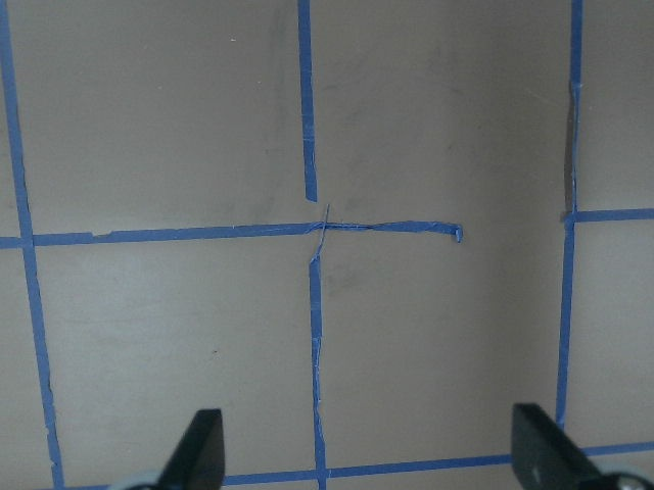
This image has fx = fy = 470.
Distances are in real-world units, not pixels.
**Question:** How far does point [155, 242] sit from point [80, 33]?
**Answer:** 18.0 centimeters

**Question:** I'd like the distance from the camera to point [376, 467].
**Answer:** 46.1 centimeters

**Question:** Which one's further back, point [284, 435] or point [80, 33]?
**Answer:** point [284, 435]

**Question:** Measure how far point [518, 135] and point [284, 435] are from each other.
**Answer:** 35.0 centimeters

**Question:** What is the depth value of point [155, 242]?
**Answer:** 41.3 centimeters

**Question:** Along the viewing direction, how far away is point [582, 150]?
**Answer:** 42.8 centimeters

